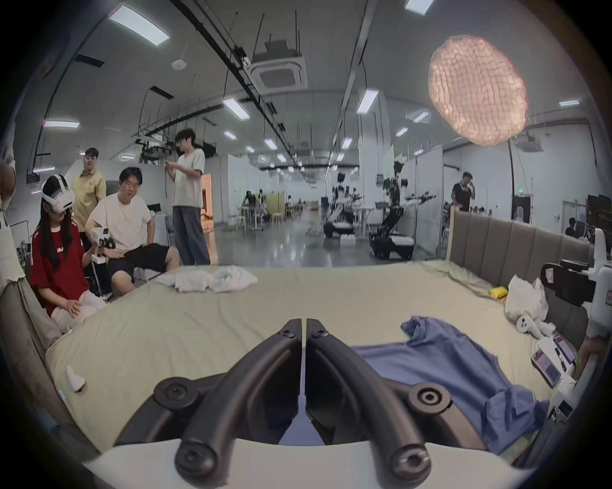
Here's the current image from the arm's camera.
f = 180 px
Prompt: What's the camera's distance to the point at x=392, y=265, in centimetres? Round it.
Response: From where the picture was taken, the point at x=392, y=265 is about 102 centimetres away.

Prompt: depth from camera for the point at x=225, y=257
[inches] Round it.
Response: In this image, the depth of the point at x=225, y=257 is roughly 118 inches.

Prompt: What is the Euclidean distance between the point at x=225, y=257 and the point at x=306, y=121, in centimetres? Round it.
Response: As the crow flies, the point at x=225, y=257 to the point at x=306, y=121 is 615 centimetres.

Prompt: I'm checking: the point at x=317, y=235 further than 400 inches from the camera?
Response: no

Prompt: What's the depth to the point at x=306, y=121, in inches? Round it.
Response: Relative to the camera, the point at x=306, y=121 sits at a depth of 239 inches.

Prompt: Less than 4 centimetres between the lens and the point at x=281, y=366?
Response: no

